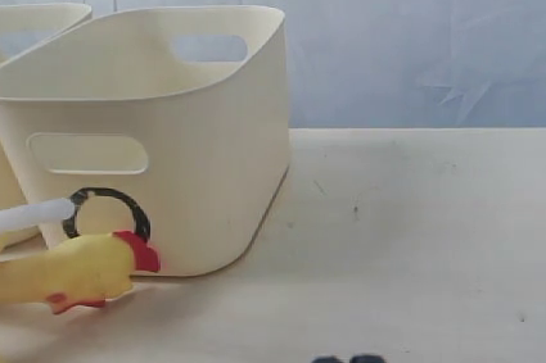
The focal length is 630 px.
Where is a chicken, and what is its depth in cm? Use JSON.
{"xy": [88, 270], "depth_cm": 40.8}
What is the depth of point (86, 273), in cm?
40.8
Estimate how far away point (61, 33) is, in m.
0.519
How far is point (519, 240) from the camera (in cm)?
48.5
